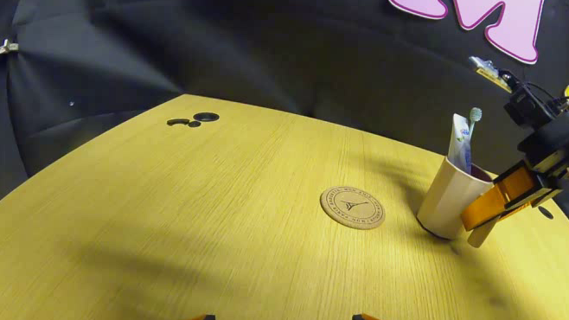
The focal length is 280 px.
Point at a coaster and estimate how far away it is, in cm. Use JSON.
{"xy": [352, 208], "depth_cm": 36.1}
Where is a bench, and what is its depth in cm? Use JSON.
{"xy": [220, 227], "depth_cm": 29.4}
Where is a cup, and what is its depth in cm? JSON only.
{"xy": [449, 197], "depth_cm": 30.7}
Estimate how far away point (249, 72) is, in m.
0.550
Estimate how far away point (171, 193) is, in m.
0.324
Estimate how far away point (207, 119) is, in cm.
52.0
